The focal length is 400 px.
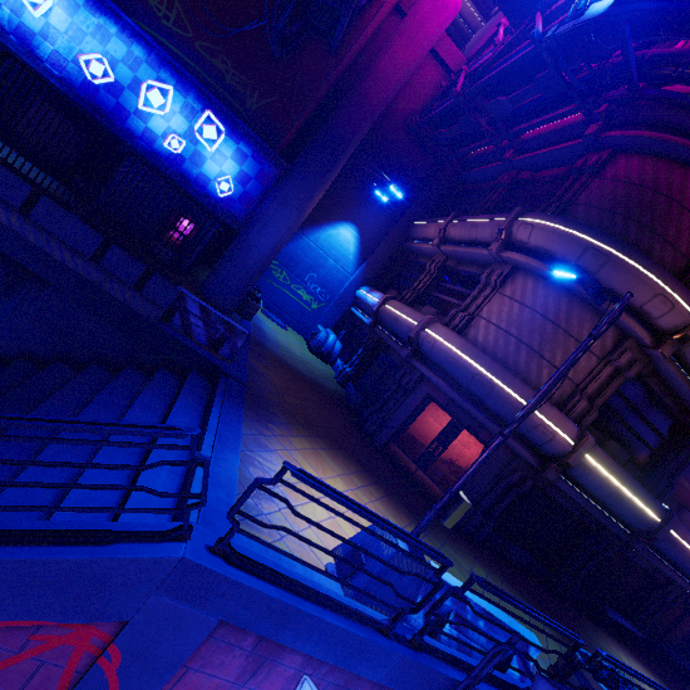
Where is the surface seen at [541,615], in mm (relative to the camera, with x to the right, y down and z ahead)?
(2741, 3778, 5472)

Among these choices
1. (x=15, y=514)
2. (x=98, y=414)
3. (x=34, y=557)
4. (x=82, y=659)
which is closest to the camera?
(x=34, y=557)

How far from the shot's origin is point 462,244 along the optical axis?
658 inches

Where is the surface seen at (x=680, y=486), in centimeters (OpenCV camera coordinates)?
(1230, 519, 1451)

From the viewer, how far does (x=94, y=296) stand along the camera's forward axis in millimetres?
8925

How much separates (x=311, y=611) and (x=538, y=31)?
14.7 metres

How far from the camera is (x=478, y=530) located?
1244 centimetres

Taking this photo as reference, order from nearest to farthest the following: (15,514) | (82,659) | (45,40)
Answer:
(82,659), (15,514), (45,40)

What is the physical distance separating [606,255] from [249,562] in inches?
460

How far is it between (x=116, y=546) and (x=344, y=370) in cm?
1541

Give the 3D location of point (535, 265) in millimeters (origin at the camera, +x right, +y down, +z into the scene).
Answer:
(5803, -2414, 12316)

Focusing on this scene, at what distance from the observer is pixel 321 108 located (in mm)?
20621

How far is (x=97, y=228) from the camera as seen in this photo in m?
8.75

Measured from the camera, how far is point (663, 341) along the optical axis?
11158 millimetres

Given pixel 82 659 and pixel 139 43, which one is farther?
pixel 139 43

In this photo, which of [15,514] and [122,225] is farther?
[122,225]

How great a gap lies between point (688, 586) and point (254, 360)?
18.0 meters

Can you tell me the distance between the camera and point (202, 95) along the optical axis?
13.9m

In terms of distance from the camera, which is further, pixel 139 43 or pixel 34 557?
pixel 139 43

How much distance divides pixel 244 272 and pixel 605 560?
56.7 ft

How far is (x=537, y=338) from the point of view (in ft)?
40.0

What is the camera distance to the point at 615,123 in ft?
42.3

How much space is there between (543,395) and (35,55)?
17.2 meters
